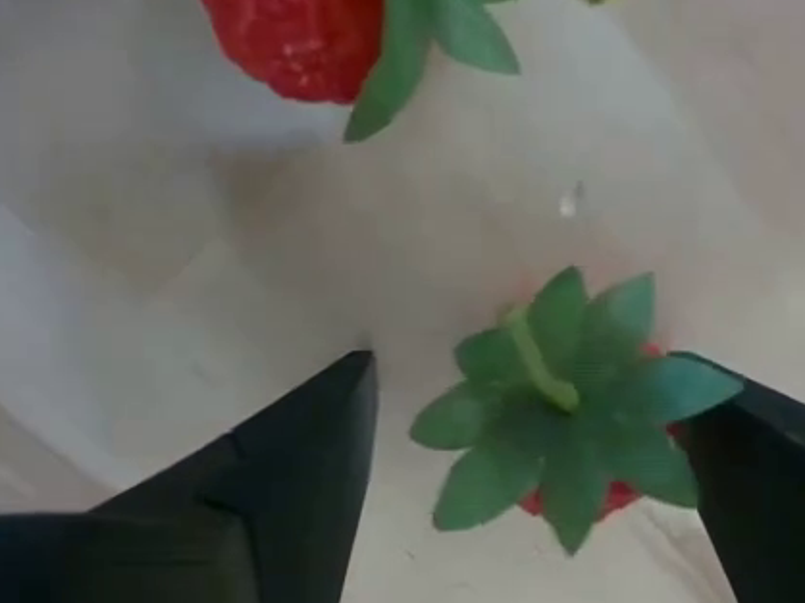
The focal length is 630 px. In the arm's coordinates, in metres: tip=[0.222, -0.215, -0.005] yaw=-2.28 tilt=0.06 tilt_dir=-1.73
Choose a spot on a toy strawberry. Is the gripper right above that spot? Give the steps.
Toy strawberry: at (330, 0)
Spot straight below the gripper: (539, 379)
Error right in the image ≈ -0.027 m
Error up in the image ≈ 0.058 m
Image right, in the arm's axes = (cos(yaw), sin(yaw)) = (cos(-2.28), sin(-2.28)) = (-0.651, -0.759)
Image up, in the arm's axes = (-sin(yaw), cos(yaw)) = (0.759, -0.651)
Move = error right * image right + error up * image up = -0.027 * (-0.651, -0.759) + 0.058 * (0.759, -0.651) = (0.062, -0.017) m
Target = tip + move = (0.222, -0.215) + (0.062, -0.017) = (0.284, -0.232) m
Length of the move = sqrt(0.062^2 + (-0.017)^2) = 0.064 m
Lined up (within 0.02 m)? 0.064 >= 0.02, so no
